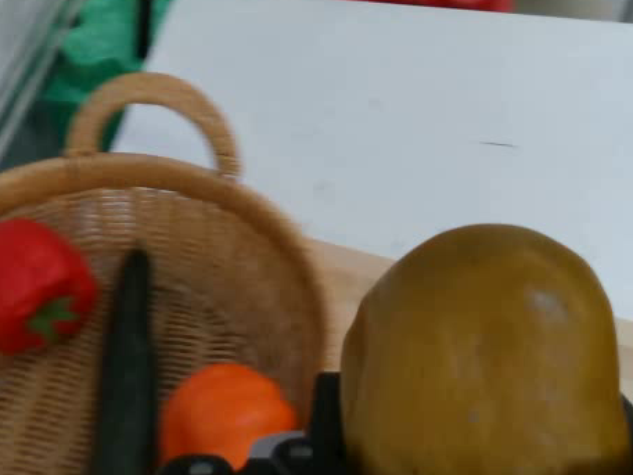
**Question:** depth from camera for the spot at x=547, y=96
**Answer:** It's about 67.6 cm away.

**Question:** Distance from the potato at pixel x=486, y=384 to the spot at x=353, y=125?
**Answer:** Around 53.4 cm.

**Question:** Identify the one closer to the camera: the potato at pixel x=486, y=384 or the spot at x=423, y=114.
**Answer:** The potato at pixel x=486, y=384 is closer to the camera.

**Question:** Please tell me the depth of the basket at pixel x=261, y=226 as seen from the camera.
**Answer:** Looks like 49.3 cm.

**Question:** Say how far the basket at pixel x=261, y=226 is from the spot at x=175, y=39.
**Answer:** Around 30.2 cm, point to point.

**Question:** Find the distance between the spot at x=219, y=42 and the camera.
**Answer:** That's 72.9 cm.

